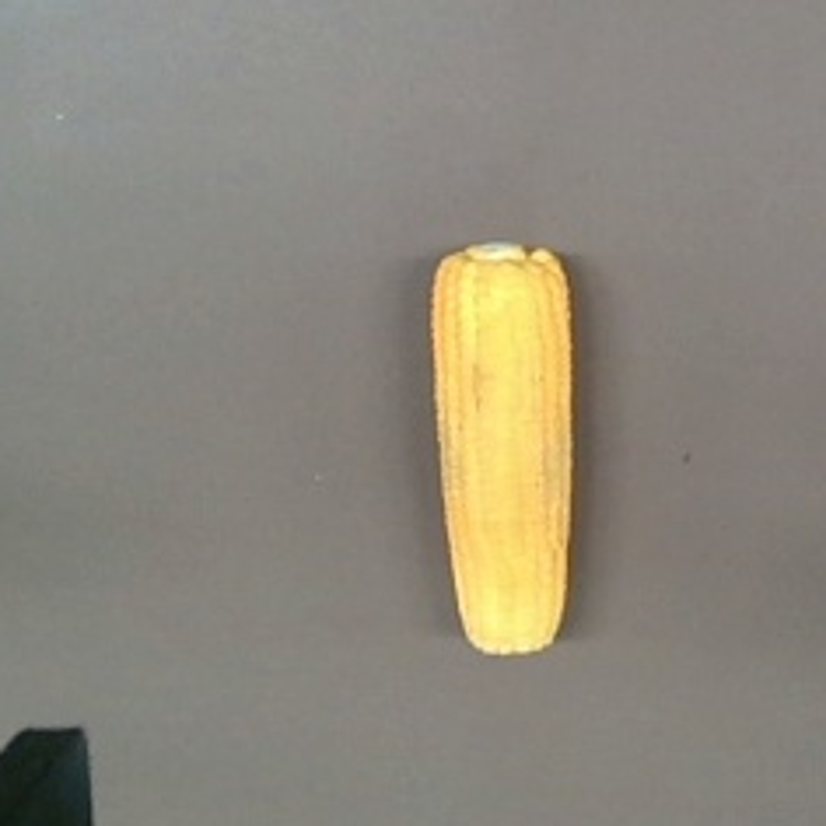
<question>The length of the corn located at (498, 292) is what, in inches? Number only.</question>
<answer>6.2</answer>
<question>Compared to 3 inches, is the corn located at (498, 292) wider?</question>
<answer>No</answer>
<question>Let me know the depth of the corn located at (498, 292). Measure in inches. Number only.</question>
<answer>19.2</answer>
